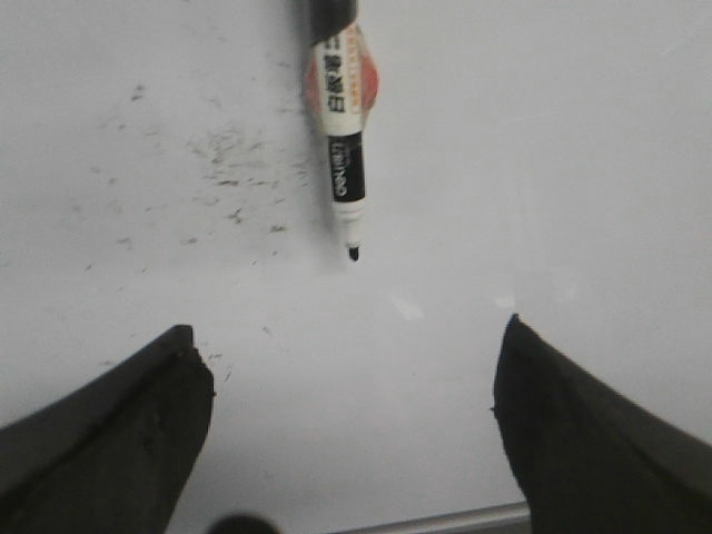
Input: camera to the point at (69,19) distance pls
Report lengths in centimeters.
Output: 20.5 cm.
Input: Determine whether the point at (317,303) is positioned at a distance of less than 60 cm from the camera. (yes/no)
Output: Yes.
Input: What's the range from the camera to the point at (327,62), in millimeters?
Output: 202 mm.
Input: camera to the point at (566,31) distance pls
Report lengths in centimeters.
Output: 23.1 cm.
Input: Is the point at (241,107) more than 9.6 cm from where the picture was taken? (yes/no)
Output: Yes.
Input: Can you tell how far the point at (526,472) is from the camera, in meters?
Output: 0.099 m.
